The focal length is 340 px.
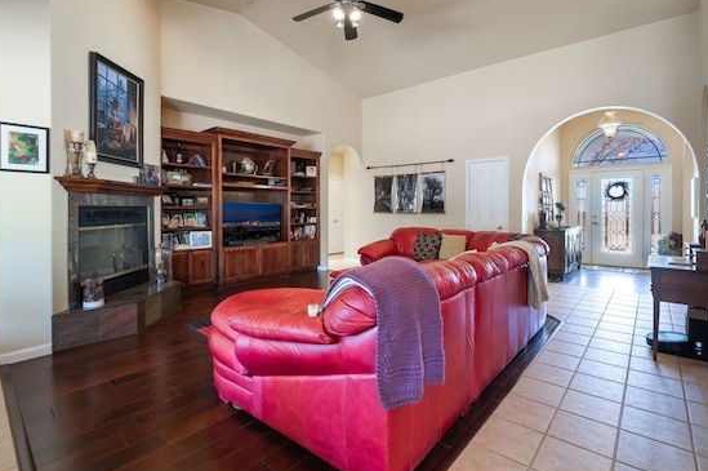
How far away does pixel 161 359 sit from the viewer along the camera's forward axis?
9.59 ft

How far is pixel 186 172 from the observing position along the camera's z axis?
17.9 feet

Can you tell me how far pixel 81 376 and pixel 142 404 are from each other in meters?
0.79

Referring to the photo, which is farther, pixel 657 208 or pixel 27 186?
pixel 657 208

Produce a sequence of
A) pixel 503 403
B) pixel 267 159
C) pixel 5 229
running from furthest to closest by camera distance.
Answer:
1. pixel 267 159
2. pixel 5 229
3. pixel 503 403

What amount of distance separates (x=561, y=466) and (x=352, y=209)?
692cm

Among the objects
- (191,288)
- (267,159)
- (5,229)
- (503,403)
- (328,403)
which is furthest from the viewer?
(267,159)

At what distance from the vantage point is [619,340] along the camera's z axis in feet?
10.6

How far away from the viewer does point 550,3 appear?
4.38 metres

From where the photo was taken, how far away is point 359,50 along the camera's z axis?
6.01 metres

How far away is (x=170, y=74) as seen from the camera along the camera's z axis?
4.87 metres

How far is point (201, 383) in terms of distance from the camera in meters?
2.52

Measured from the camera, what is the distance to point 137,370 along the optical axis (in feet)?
8.95

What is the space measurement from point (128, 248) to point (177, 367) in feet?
6.57

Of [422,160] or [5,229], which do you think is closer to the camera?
[5,229]

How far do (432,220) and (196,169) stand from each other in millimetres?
4387

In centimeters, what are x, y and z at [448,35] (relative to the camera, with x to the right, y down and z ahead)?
(148, -313, 528)

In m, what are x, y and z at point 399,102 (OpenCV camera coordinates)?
(0.96, -2.80, 7.17)

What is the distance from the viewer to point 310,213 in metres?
7.09

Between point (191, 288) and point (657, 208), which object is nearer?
point (191, 288)

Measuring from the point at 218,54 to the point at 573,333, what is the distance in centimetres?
604

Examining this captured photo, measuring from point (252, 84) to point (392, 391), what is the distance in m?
5.74

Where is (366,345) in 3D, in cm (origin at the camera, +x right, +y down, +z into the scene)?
(5, 43, 138)
